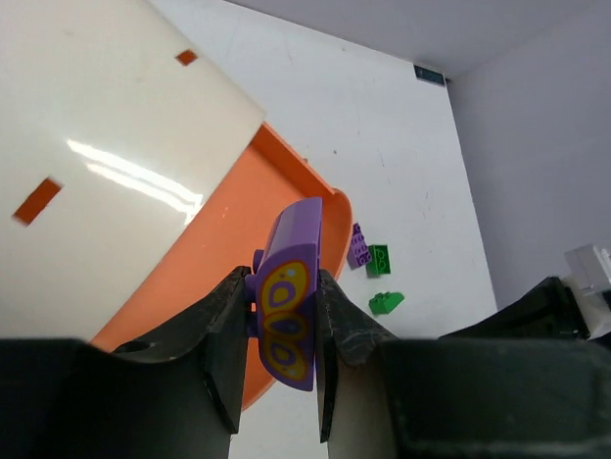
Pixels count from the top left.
How far does the surface at (x=318, y=112) sit from the cream drum at pixel (x=98, y=152)? In centimetres, please. Number only.
Answer: 48.6
What distance separates the cream drum at pixel (x=98, y=152) from the camera? In centimetres, please. Number only.
Answer: 17.1
Guess how far the surface at (x=133, y=226) is from the lens. In centimetres, please. Number only.
Answer: 17.7
The surface at (x=576, y=34) — depth? In centimetres, please. Number only.
Answer: 74.4
I'm trying to figure out if the surface at (x=318, y=112) or the surface at (x=598, y=175) is closer to the camera. Which?
Answer: surface at (x=318, y=112)
Say the depth of the surface at (x=76, y=76). In centimetres, please. Number only.
Answer: 17.0
What's the depth to the surface at (x=558, y=188)? In centimetres, please. Number only.
Answer: 77.8
How far into the scene is the surface at (x=286, y=119), counting from the camera? In centimetres, please. Number only.
Answer: 57.4
